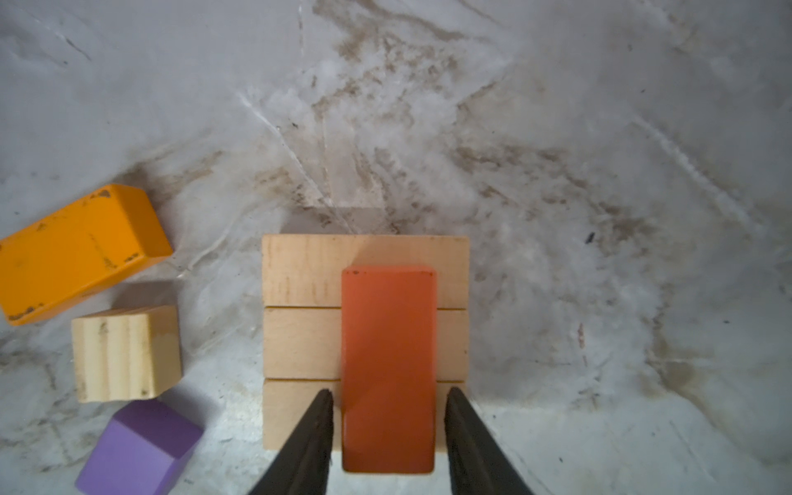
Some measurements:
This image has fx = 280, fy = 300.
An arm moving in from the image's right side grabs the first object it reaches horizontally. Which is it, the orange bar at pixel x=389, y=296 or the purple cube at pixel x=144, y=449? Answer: The orange bar
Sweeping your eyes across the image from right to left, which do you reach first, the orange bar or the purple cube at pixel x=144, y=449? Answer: The orange bar
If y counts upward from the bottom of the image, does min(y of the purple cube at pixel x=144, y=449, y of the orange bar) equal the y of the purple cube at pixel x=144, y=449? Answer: Yes
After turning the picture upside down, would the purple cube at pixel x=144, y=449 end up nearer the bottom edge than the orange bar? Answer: No
